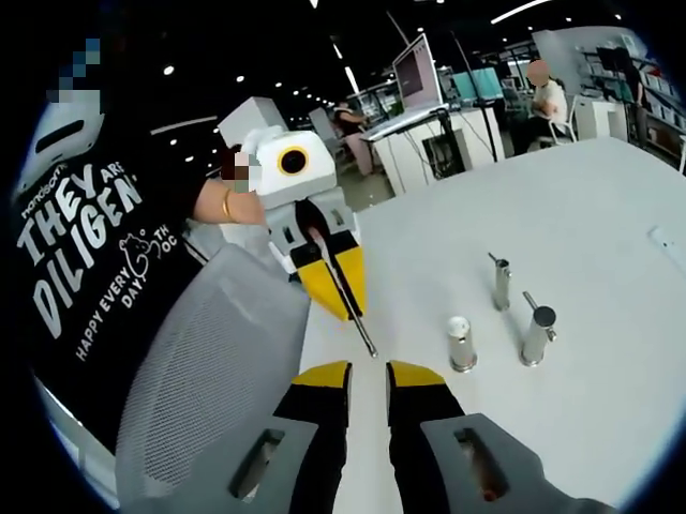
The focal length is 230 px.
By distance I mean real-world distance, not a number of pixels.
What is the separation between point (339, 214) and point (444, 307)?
0.519ft

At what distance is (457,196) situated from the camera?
0.431 meters

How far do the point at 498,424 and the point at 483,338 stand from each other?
9.1 cm

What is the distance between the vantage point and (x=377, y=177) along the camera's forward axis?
3.614 metres

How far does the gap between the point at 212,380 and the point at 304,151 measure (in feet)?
0.858

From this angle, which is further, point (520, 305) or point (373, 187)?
point (373, 187)

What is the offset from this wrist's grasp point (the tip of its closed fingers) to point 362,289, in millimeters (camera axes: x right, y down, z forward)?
(-1, -44, 21)

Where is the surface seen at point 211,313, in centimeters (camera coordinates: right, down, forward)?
(-18.5, 6.5, 24.1)

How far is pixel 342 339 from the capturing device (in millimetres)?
274

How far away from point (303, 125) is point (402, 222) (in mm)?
5001

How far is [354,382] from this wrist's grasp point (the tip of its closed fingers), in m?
0.115

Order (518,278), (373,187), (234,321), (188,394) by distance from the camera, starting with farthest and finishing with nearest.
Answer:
(373,187) → (234,321) → (518,278) → (188,394)

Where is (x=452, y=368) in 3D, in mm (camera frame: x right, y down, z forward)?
(90, 101, 185)

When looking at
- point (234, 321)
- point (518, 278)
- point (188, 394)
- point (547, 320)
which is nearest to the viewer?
point (547, 320)

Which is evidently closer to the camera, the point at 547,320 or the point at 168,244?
the point at 547,320

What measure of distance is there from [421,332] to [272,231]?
18.4 cm

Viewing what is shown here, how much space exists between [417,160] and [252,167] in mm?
1881

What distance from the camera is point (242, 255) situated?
0.319 meters

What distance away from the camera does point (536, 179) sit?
35.3 centimetres

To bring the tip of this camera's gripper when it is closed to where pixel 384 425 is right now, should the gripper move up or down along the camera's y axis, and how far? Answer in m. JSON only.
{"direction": "down", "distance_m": 0.088}

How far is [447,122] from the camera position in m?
0.675

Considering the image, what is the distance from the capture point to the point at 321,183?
7.99 inches

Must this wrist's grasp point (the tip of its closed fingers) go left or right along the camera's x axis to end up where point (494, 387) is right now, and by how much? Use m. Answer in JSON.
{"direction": "right", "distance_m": 0.116}

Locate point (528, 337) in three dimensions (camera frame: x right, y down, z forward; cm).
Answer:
(13.7, 6.1, 13.6)

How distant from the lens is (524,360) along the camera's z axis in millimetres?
149

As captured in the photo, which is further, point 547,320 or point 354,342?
point 354,342

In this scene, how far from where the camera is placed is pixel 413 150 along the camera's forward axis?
5.678 feet
